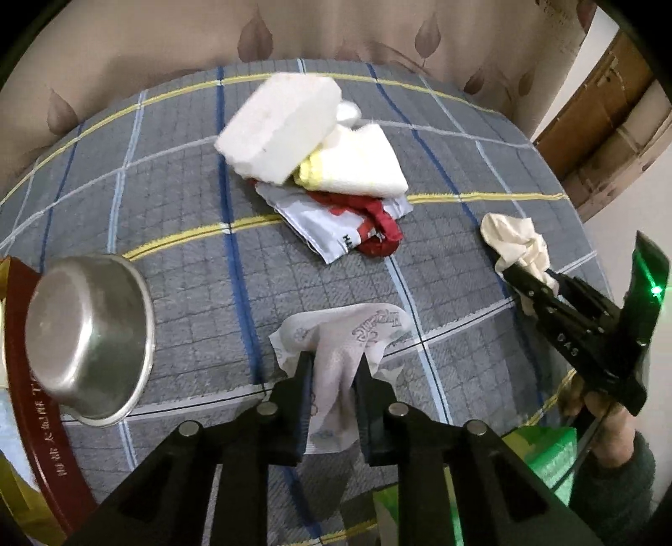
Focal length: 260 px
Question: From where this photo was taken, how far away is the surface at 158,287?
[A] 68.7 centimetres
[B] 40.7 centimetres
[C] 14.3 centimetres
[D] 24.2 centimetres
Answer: [C]

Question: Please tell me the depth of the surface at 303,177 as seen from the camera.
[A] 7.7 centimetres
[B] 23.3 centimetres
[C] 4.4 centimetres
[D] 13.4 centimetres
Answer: [D]

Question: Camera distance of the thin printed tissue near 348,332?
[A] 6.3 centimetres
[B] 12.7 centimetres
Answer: [B]

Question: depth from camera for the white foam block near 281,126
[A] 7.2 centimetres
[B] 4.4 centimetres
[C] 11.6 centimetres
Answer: [C]

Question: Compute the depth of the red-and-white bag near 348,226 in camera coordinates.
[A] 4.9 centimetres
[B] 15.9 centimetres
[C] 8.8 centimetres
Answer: [B]

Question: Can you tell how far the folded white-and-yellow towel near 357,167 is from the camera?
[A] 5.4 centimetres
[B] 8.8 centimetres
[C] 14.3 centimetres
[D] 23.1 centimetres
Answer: [C]

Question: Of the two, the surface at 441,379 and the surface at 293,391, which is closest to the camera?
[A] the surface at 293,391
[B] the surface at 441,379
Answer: [A]

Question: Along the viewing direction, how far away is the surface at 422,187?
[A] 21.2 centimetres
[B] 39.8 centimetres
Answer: [A]

